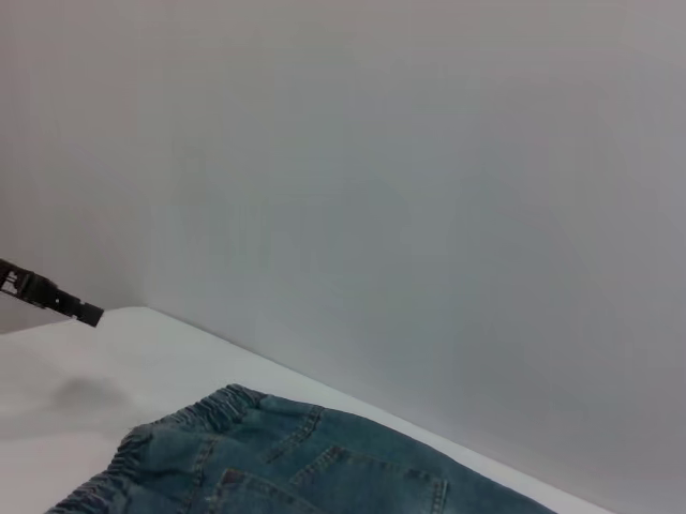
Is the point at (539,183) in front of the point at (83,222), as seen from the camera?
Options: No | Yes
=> Yes
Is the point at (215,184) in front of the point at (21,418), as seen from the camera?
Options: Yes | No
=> No
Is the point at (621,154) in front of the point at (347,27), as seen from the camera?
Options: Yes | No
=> Yes
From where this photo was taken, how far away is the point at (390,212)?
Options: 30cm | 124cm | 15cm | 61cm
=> 61cm
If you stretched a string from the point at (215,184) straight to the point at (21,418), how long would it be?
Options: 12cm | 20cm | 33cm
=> 33cm
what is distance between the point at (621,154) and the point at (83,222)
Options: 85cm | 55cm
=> 85cm
